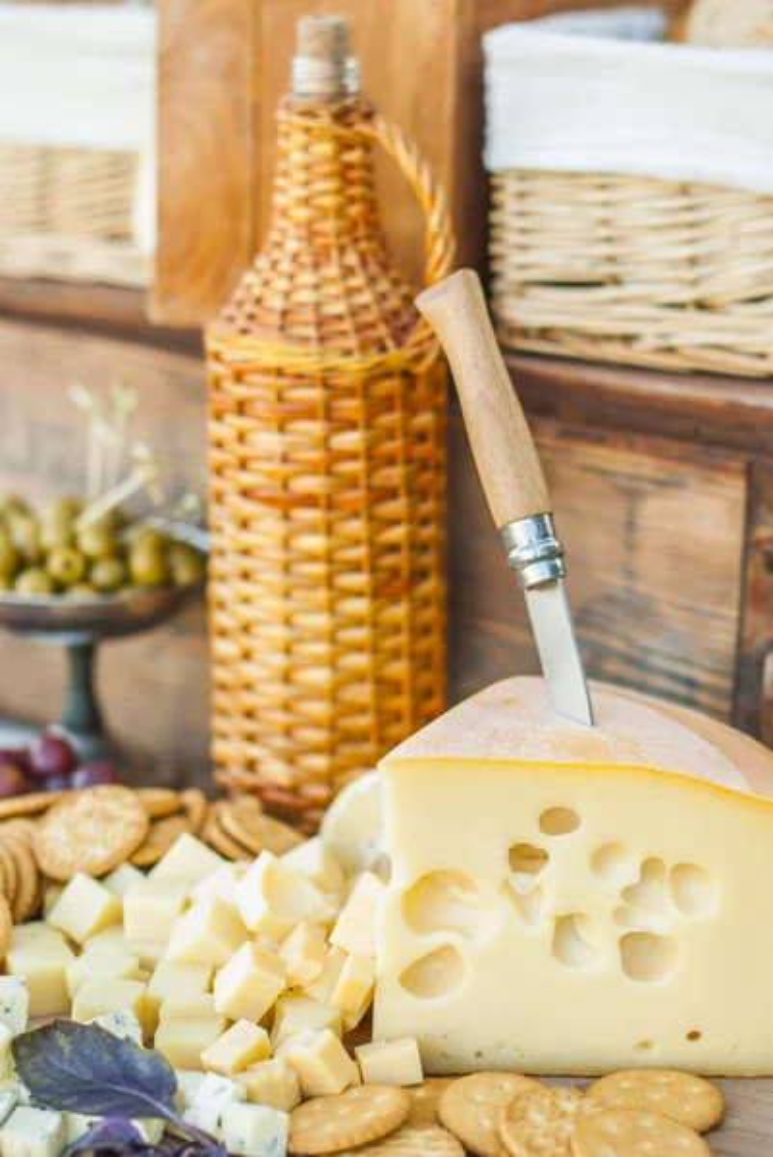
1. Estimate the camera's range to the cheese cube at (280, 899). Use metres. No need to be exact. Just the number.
0.83
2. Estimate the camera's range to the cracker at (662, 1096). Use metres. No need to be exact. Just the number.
0.77
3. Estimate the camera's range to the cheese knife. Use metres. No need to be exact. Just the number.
0.80
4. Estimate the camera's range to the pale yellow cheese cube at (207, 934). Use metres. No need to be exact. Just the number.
0.82
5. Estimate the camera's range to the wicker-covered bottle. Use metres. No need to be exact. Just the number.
0.90
